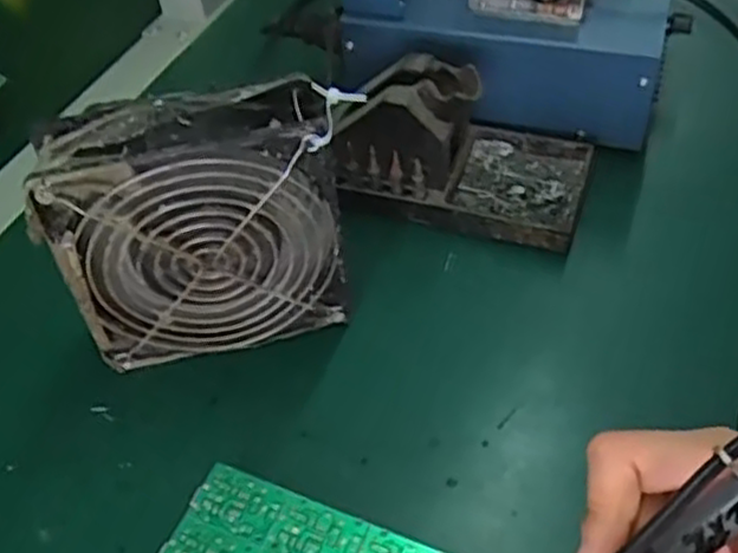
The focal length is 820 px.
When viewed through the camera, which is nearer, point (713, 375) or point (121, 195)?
point (121, 195)

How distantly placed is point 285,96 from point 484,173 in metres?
0.164

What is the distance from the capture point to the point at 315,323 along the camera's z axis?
1.322ft

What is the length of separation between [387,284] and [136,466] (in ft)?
0.497

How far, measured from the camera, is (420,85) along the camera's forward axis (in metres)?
0.419

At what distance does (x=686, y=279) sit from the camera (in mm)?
448

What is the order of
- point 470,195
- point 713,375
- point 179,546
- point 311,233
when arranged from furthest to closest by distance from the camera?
1. point 470,195
2. point 713,375
3. point 311,233
4. point 179,546

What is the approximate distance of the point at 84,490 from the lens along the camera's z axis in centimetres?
35.1

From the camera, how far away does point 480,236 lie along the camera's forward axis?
17.40 inches

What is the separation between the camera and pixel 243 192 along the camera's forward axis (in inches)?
13.10

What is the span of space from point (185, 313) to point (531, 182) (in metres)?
0.210

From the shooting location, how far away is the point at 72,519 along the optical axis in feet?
1.129

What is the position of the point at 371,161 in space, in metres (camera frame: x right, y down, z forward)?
(0.002, -0.062, 0.439)

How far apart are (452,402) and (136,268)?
0.153 meters

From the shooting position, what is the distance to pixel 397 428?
37.0cm

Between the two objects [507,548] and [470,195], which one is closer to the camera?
[507,548]

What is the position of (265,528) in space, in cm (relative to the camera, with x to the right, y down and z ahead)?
(-4.1, 9.9, 32.2)

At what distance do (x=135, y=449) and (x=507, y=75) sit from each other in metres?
0.282

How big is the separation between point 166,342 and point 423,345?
0.123 metres

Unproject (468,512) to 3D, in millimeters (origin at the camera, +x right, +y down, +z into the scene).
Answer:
(41, 96, 336)

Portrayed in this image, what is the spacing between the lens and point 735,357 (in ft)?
1.364

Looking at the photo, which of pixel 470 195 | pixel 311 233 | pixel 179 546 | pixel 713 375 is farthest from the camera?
pixel 470 195

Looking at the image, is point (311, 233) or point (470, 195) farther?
point (470, 195)
